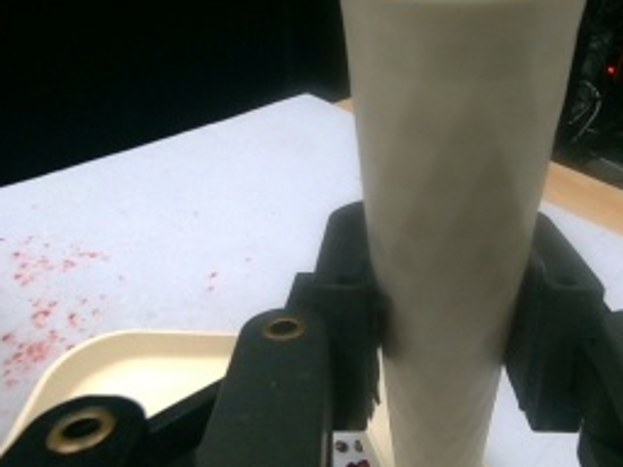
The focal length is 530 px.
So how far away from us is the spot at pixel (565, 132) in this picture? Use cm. about 170 centimetres
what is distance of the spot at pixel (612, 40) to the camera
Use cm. about 164 centimetres
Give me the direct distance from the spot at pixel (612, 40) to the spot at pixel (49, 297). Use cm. about 188 centimetres
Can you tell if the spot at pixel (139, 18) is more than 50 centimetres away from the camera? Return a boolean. true
